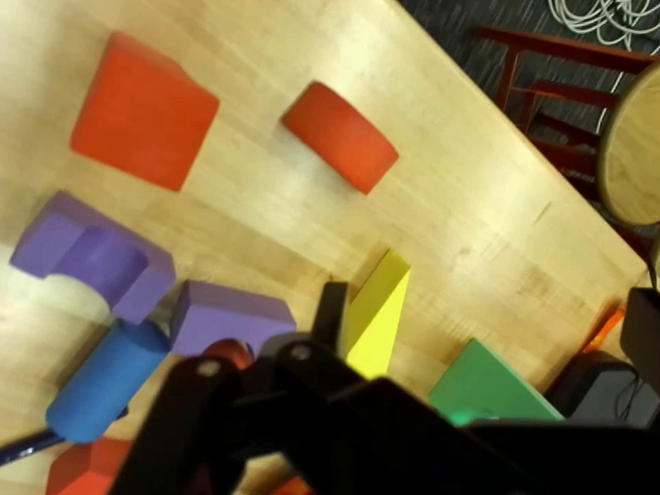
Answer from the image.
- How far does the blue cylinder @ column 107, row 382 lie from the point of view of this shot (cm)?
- roughly 31.1 cm
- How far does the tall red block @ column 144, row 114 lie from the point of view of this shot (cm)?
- roughly 16.2 cm
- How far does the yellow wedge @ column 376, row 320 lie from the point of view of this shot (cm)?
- roughly 37.2 cm
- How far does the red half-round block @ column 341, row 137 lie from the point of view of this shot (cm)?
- roughly 31.8 cm
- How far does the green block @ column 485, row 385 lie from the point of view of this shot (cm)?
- roughly 46.5 cm
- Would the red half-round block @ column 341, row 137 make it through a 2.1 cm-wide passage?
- no
